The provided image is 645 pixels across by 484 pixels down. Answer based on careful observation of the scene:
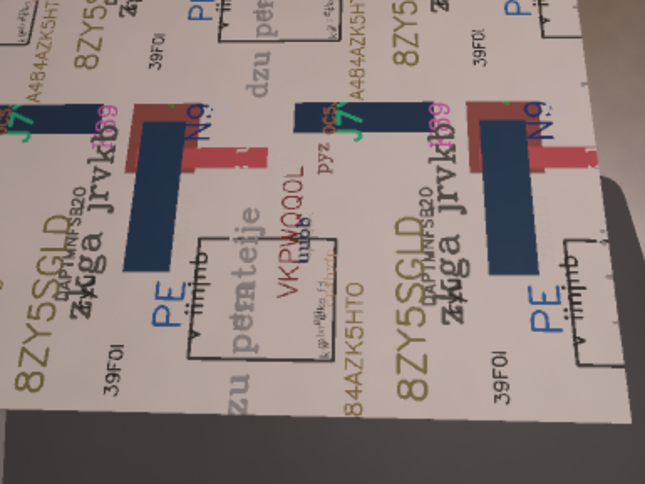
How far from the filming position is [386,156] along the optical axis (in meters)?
0.265

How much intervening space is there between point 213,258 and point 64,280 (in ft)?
0.204

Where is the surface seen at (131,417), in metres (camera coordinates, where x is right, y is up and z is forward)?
(-0.073, -0.067, 0.232)

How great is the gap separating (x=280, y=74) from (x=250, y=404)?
147 millimetres

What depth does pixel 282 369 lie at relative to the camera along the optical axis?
235 millimetres

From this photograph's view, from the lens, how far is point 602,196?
25.3 cm

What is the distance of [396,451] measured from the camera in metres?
0.222

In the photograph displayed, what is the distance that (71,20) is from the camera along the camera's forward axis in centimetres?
30.0

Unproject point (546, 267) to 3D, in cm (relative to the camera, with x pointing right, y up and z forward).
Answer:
(8.9, -1.0, 24.4)

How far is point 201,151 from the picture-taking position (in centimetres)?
27.1

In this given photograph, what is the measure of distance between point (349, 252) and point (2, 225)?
0.149 meters

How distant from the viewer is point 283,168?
0.266 m

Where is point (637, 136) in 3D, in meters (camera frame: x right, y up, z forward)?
(0.134, 0.045, 0.263)

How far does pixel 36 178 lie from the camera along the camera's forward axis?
0.887ft

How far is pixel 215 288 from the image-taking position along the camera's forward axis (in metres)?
0.248

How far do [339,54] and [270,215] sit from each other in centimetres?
8.5
